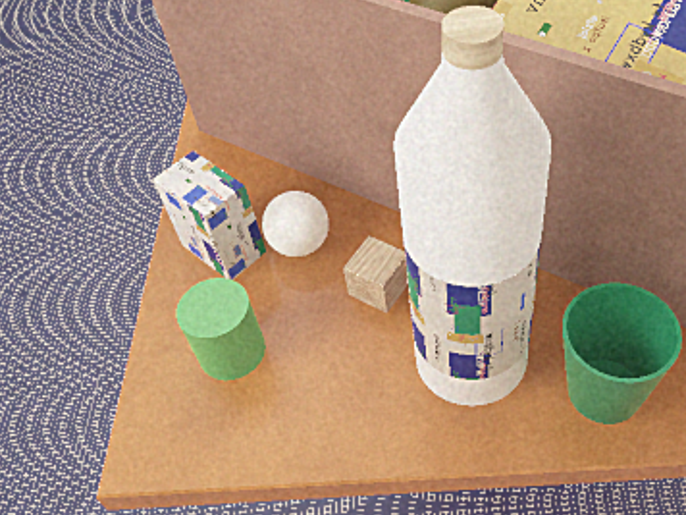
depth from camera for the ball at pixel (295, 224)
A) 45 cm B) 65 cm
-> B
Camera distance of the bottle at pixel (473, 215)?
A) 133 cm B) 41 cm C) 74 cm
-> B
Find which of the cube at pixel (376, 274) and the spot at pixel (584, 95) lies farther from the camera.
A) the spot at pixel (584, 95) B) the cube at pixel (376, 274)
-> B
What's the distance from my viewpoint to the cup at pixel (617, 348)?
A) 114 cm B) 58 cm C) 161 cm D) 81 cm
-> B
